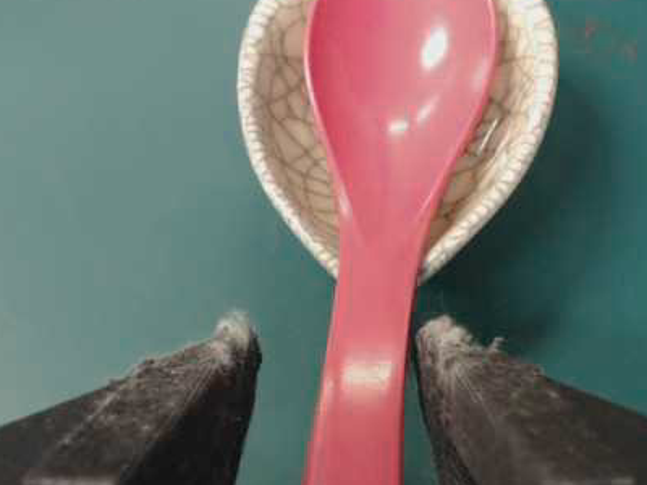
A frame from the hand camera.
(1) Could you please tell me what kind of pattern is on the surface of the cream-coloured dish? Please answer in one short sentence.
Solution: It has a crackled pattern of fine, irregular lines.
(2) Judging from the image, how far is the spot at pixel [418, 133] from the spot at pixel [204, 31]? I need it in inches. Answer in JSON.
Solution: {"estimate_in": 3.1}
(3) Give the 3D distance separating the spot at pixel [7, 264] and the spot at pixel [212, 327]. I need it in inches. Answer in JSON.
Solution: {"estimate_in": 1.9}
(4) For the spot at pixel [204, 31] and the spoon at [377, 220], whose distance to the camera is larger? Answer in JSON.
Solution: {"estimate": "spot at pixel [204, 31]"}
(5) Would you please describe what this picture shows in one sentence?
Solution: A glossy pink spoon rests in a cream-coloured crackled dish on a teal surface, with the two dark, worn fingertips of a gripper on either side of its handle.
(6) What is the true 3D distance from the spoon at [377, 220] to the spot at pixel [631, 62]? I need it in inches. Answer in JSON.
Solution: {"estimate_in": 3.6}
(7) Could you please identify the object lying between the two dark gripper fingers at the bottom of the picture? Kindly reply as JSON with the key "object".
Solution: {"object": "spoon"}
